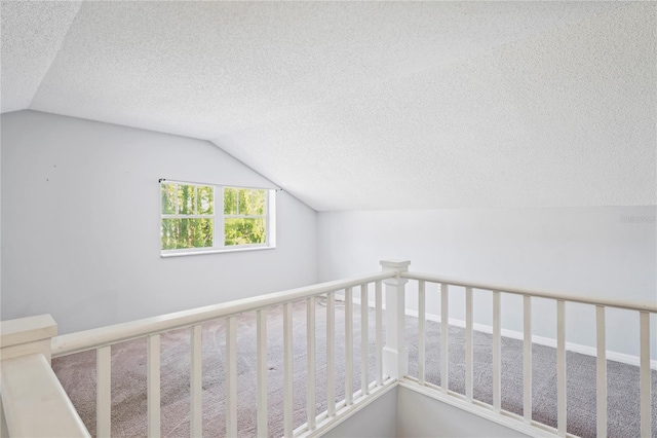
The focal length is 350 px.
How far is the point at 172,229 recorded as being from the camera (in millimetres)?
4078

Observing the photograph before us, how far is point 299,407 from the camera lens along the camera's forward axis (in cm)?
222

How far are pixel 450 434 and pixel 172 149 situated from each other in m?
3.71

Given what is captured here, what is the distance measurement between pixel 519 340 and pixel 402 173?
199 cm

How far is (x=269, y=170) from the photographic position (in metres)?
4.48

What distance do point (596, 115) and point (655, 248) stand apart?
1.41 m

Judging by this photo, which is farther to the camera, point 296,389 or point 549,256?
point 549,256

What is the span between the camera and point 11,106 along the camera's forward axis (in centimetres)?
270

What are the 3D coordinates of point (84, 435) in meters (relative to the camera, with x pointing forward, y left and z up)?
(0.54, 0.38, -0.34)

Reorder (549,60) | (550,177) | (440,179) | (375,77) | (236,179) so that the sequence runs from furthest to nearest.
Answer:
(236,179), (440,179), (550,177), (375,77), (549,60)

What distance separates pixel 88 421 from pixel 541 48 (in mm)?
3374

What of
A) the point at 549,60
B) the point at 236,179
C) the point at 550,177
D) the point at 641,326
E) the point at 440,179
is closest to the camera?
the point at 641,326

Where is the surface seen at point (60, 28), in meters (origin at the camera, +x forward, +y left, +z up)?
(1.55, 1.20, 0.85)

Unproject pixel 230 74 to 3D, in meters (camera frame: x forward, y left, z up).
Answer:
(2.26, 0.64, 0.94)

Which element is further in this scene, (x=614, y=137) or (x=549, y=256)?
(x=549, y=256)

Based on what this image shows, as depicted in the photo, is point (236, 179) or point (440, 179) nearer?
point (440, 179)

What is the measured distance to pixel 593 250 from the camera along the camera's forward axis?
3059 mm

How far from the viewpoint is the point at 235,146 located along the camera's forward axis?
4.16 meters

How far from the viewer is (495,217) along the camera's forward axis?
3627 millimetres

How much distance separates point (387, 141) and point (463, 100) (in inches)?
32.4

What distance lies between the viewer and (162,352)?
10.2 feet

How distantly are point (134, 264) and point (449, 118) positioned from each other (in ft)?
11.0

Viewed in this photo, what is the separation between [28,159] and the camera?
9.91 ft
